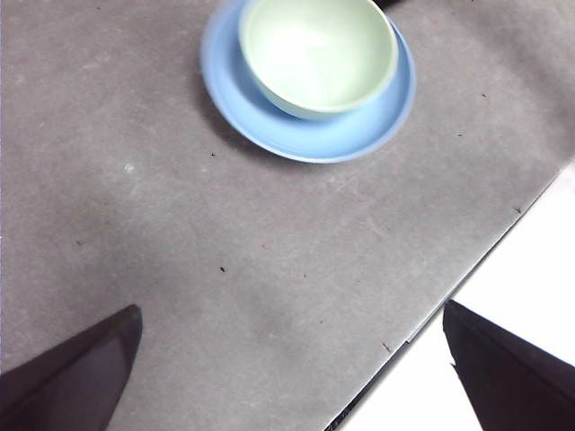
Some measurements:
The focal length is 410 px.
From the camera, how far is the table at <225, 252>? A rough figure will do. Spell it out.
Fifteen inches.
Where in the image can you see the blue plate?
<287, 135>
